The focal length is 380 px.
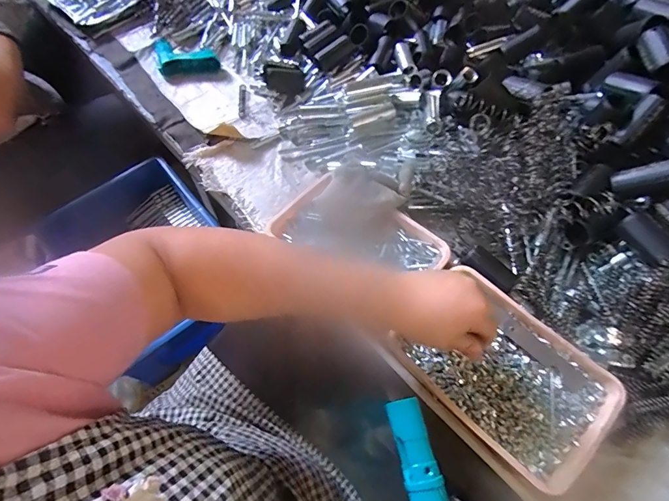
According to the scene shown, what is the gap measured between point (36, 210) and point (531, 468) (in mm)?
1147

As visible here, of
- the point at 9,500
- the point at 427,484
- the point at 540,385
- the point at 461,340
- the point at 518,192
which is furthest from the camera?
the point at 518,192

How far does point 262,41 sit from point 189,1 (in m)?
0.206

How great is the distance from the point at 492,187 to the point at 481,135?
76 millimetres

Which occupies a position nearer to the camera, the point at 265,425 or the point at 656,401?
the point at 656,401

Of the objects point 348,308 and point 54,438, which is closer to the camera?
point 54,438

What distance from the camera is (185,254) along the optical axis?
0.322 metres

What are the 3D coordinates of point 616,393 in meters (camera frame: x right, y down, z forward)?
(0.271, 0.138, 0.384)

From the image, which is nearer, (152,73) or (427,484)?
(427,484)

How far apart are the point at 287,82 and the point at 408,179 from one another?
29.0 cm

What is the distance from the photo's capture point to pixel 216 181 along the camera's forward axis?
1.835 feet

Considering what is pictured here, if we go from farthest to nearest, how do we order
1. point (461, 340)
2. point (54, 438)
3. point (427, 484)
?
point (461, 340) → point (427, 484) → point (54, 438)

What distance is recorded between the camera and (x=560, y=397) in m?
0.390

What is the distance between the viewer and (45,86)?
0.886m

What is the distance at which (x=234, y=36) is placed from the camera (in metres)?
0.727

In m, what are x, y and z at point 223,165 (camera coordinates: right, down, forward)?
(-0.176, -0.133, 0.578)

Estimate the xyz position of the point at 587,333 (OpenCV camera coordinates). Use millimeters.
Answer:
(276, 91, 434)

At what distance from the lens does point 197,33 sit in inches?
29.25

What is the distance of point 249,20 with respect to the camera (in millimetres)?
740

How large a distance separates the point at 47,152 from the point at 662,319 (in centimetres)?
114.8

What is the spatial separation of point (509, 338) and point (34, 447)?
1.365 ft

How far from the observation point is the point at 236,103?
0.647m

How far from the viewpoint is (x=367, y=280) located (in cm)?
34.9
